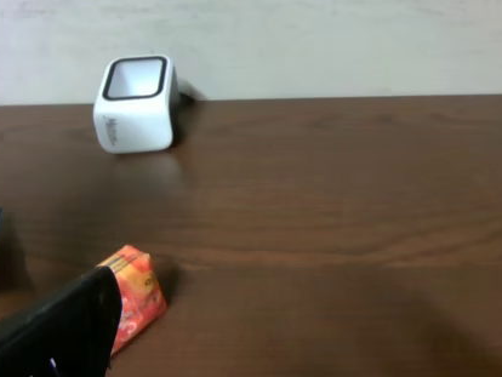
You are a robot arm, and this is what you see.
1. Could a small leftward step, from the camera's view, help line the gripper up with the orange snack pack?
yes
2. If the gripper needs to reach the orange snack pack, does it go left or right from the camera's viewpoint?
left
